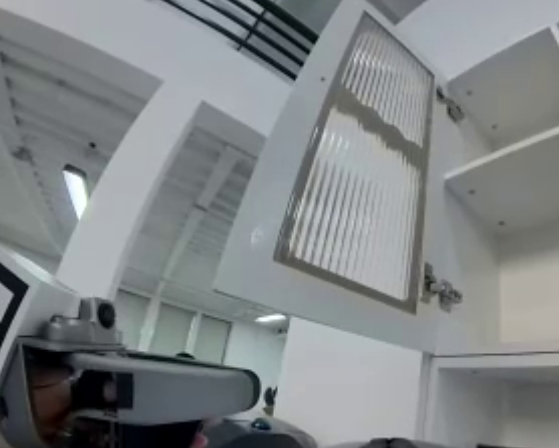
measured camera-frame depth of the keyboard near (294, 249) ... not in the image
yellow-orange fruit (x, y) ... no yellow-orange fruit visible
